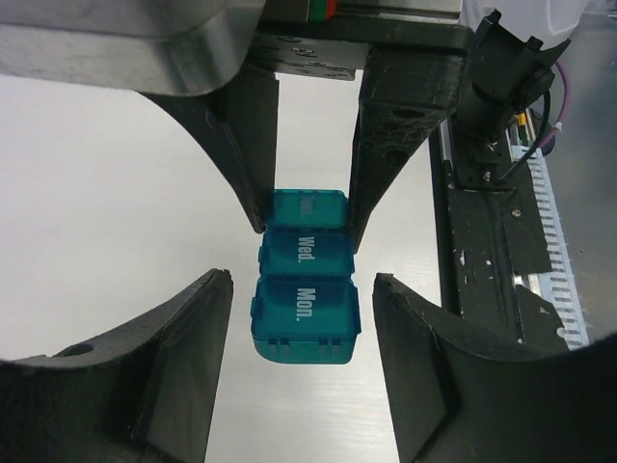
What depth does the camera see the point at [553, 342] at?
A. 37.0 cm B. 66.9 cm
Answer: A
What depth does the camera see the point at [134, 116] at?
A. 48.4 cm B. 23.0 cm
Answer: A
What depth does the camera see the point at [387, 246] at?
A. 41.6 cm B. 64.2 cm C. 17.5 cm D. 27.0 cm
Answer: A
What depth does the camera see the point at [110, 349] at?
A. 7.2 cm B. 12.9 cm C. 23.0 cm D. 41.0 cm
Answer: A
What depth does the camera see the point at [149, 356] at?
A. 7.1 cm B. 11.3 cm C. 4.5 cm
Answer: A
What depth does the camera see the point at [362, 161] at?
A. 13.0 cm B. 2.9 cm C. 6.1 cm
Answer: A
